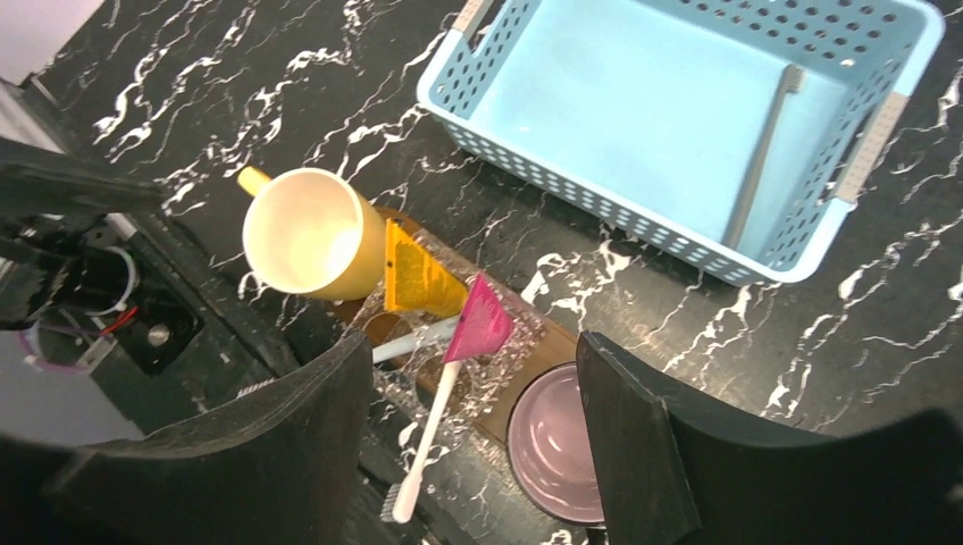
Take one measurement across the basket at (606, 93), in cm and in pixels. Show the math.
Actual size: about 29.5 cm
Opposite edges: (457, 142), (885, 142)
Apparent size = 885 - 457 = 428 px
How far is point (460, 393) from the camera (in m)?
0.299
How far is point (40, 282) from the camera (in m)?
0.359
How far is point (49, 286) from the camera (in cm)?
36.6
